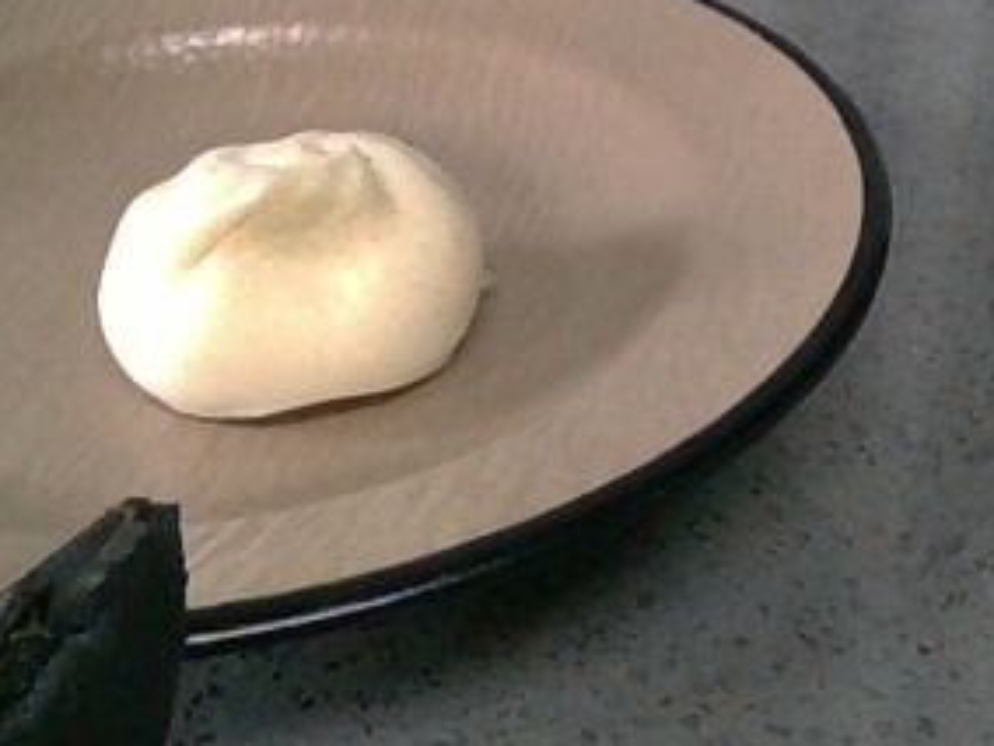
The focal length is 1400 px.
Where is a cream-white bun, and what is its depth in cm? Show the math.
Pixel: (302, 267)
Edge pixels: (98, 312), (478, 232)
Apparent size = √((478 − 98)² + (312 − 232)²) = 388 px
Actual size ≈ 6.1 cm
Distance = focal length × actual size / apparent size = 1400 × 6.1 / 388 = 22.0 cm
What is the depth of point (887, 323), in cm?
28.1
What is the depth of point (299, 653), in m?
0.205
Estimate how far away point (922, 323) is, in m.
0.281
